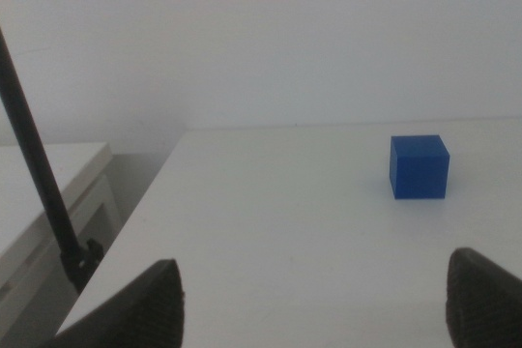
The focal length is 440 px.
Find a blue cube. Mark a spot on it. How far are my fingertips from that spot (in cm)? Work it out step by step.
Where the fingertips would meet: at (318, 288), depth ≈ 11.9 cm
Blue cube: at (419, 154), depth ≈ 44.1 cm
Ahead = object depth − fingertip depth = 44.1 − 11.9 = 32.2 cm
Right of the fingertips ≈ 11.2 cm
Down from the fingertips ≈ -5.1 cm
Distance = √(ahead² + right² + down²) = √(32.2² + 11.2² + (-5.1)²) = 34.5 cm
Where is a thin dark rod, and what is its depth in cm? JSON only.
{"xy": [7, 78], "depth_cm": 38.6}
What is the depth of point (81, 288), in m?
0.456
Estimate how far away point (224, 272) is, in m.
0.379
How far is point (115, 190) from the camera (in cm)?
71.4
